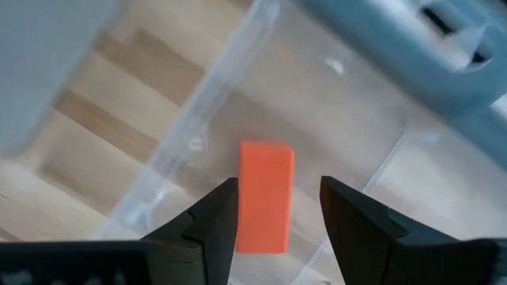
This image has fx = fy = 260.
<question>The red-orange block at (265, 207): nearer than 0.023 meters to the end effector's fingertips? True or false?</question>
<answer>False</answer>
